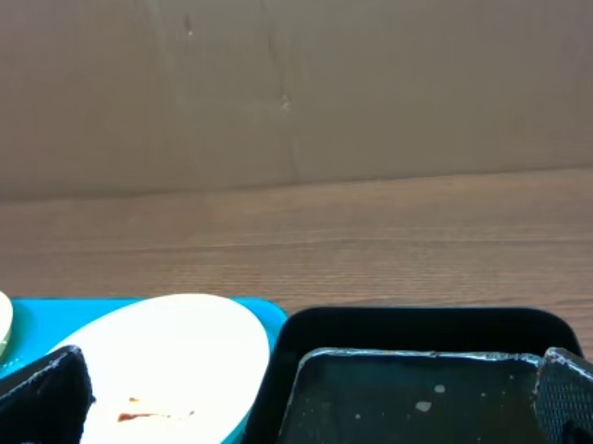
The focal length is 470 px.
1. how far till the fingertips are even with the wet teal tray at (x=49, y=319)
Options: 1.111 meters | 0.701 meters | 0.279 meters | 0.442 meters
0.279 meters
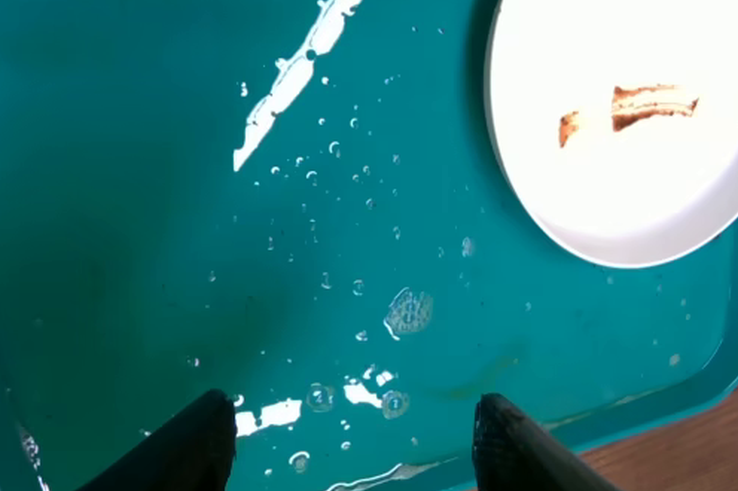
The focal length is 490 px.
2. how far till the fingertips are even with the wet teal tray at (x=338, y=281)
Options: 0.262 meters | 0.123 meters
0.123 meters
